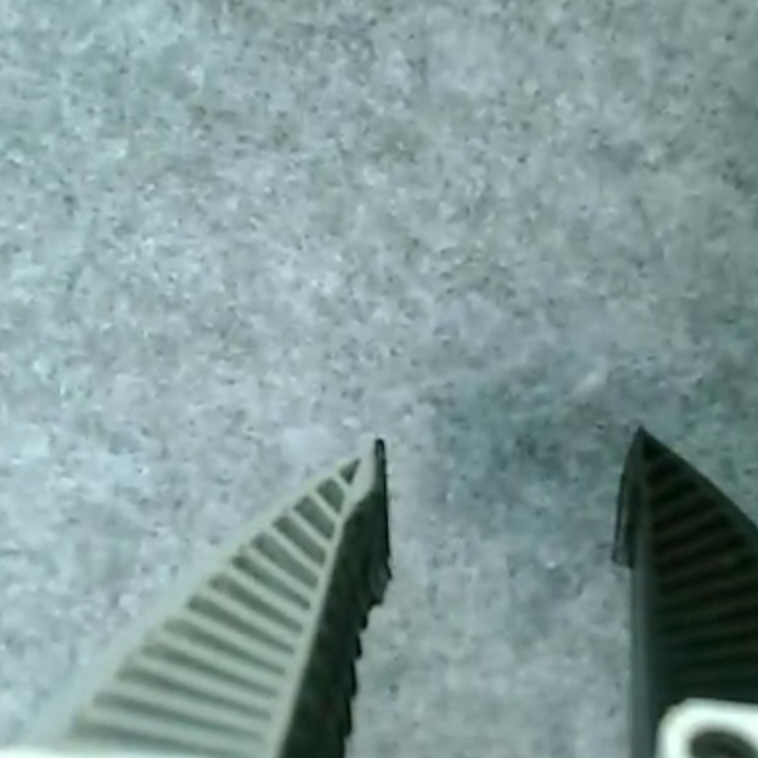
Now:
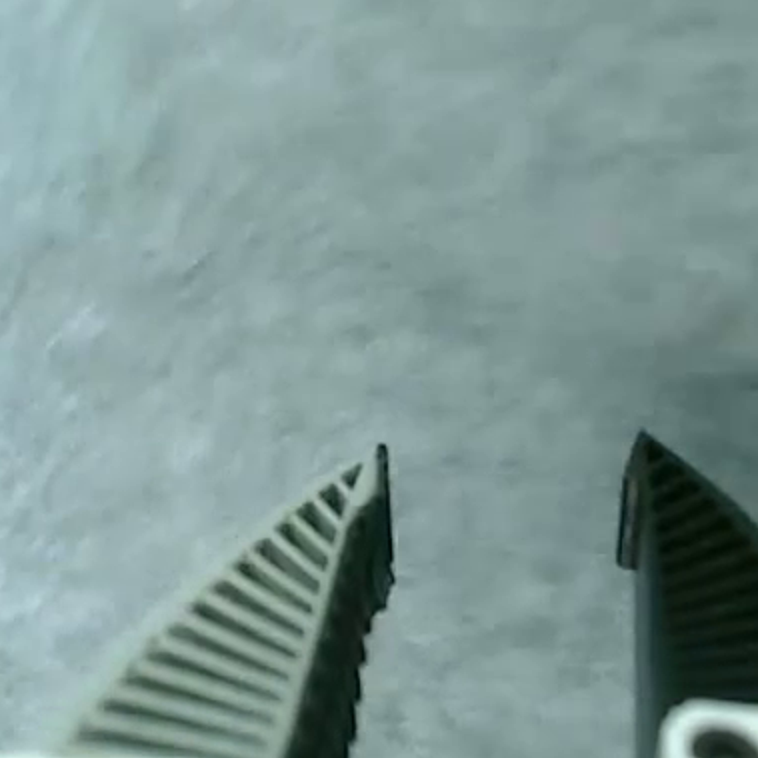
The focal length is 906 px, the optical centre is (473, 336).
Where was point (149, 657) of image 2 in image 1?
on the gripper
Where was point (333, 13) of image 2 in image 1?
out of view
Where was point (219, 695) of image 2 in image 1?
on the gripper
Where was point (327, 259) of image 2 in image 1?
[572, 73]
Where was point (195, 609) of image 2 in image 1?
on the gripper
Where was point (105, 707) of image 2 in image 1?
on the gripper
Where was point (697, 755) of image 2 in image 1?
on the gripper
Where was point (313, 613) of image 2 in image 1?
on the gripper
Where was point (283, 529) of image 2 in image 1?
on the gripper
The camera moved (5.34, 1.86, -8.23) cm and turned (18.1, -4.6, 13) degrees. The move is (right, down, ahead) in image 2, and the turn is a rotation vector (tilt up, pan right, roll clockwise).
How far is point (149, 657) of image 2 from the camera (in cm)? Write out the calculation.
Same point in image 1: it moves with the camera, so can't triangulate
Estimated depth ≈ 8.7 cm
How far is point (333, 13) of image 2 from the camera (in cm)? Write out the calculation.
Same point in image 1: out of view, so can't triangulate
Estimated depth ≈ 21.7 cm
